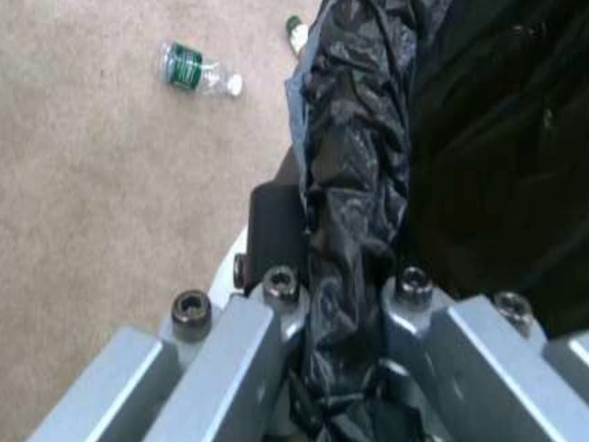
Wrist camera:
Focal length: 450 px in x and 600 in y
Of point (374, 131) and point (203, 142), nearest the camera position is point (374, 131).
By my estimate, point (14, 250) is 0.569 m from the camera.
In this image, the depth of point (381, 174) is roughly 0.105 m.
Point (250, 114) has a depth from the camera of 0.906 m.
